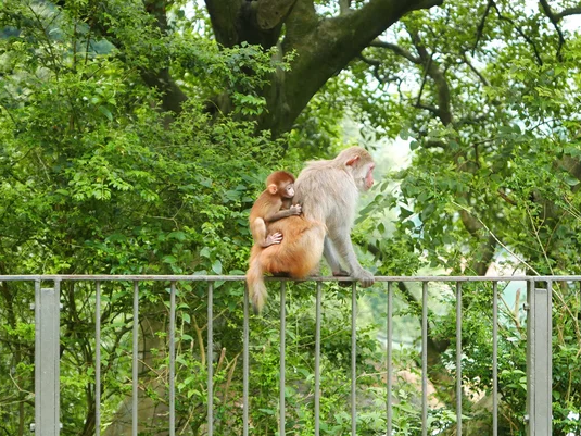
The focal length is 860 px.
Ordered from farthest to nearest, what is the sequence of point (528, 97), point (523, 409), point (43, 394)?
point (528, 97) → point (523, 409) → point (43, 394)

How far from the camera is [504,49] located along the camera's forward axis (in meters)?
11.8

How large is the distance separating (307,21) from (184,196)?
13.3 feet

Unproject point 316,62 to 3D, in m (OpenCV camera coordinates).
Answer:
(0.29, -1.71, 9.52)

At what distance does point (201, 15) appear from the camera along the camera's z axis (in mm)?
11638

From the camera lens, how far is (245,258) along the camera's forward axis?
20.5ft

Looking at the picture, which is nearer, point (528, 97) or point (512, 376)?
point (512, 376)

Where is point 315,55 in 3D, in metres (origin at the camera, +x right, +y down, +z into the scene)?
(0.28, -1.78, 9.52)

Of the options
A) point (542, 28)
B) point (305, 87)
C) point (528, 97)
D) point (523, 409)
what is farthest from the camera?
point (542, 28)

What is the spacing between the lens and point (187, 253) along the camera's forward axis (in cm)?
614

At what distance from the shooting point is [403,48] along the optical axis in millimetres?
12683

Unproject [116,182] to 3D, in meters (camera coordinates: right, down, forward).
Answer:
(-1.17, -0.24, 5.83)

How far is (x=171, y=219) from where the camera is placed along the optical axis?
642cm

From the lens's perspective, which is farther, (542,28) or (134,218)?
(542,28)

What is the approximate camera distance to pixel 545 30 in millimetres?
11710

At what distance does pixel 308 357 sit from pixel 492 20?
22.6 ft

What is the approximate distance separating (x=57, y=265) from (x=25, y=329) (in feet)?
1.65

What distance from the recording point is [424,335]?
4.18 m

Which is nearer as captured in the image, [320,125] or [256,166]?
[256,166]

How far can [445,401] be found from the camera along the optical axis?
7.98 metres

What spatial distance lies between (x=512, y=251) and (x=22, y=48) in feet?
13.6

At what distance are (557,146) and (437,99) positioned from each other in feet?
17.7

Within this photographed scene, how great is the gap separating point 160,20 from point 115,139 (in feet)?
10.1
